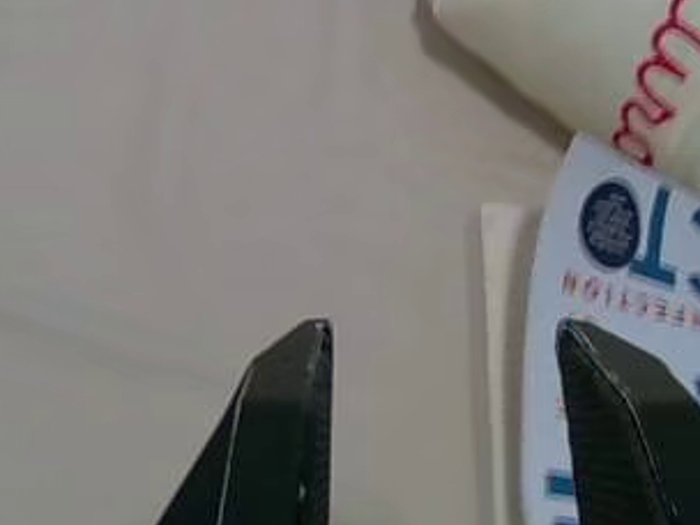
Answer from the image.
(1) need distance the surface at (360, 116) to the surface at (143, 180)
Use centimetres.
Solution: Just about 10.4 cm.
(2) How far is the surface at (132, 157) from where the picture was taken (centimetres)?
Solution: 41.7 cm.
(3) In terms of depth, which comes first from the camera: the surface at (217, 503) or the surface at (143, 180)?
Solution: That would be the surface at (217, 503).
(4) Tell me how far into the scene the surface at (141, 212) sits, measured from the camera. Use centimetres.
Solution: Looks like 40.3 cm.
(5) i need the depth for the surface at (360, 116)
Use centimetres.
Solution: Looks like 43.9 cm.
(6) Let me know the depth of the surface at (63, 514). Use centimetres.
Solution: Roughly 33.9 cm from the viewpoint.
